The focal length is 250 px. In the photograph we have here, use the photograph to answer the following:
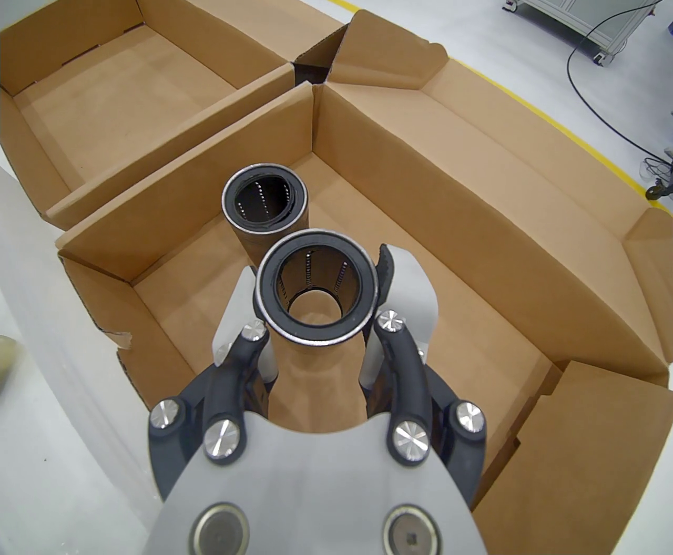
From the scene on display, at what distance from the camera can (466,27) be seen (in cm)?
159.0

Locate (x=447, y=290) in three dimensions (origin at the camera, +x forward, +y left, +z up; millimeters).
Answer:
(208, -98, -20)

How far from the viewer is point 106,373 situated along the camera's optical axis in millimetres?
176

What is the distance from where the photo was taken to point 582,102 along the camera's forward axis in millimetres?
1371

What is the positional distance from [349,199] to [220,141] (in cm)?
11.5

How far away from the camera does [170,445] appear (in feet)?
0.202

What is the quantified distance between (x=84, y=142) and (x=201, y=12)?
7.07 inches

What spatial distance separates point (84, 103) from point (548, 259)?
474mm

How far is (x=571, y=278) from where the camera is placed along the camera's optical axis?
0.151 metres

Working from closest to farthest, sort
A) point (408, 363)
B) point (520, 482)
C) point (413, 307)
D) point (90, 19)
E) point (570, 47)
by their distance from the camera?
point (408, 363)
point (413, 307)
point (520, 482)
point (90, 19)
point (570, 47)

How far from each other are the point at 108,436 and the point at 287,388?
0.127 metres

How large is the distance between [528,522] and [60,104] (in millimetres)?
564

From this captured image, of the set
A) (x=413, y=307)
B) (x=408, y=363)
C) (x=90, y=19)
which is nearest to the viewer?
(x=408, y=363)

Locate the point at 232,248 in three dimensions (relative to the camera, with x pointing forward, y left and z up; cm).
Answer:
(21.3, 8.2, 1.6)

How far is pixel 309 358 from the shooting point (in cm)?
18.4

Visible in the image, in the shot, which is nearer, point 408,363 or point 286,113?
point 408,363

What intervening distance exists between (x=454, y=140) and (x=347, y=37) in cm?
13.4

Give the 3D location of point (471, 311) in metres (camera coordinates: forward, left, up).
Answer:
(0.203, -0.116, -0.037)

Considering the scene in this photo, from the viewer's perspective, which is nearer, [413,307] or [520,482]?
[413,307]

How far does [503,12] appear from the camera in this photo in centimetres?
180.1

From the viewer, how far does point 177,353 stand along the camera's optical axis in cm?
17.8

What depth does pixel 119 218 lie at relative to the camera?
157 millimetres

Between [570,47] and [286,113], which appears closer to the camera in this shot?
[286,113]
